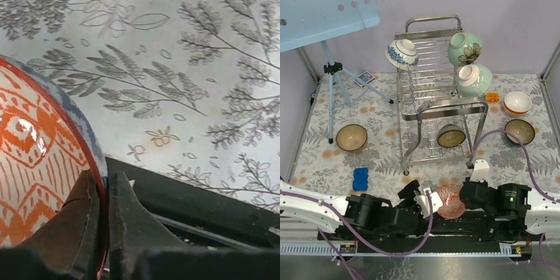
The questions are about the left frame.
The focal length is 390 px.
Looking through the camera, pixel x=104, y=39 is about 22 centimetres away.
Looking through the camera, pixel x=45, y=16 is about 23 centimetres away.
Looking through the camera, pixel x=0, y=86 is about 15 centimetres away.
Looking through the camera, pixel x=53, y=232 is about 9 centimetres away.
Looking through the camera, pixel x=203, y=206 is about 24 centimetres away.
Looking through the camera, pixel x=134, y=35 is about 22 centimetres away.
